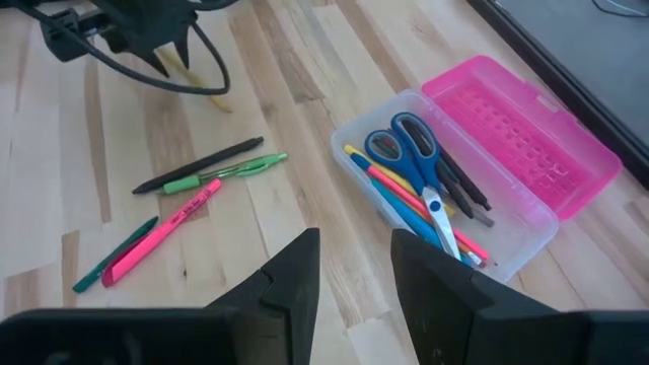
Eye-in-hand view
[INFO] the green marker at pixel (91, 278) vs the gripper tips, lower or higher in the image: lower
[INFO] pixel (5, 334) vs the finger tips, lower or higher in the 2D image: lower
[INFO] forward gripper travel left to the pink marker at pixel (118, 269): 6 inches
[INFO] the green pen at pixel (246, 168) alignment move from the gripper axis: left 4 inches / down 2 inches
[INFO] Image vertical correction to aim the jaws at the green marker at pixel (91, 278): down
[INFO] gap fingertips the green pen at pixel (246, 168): 11 inches
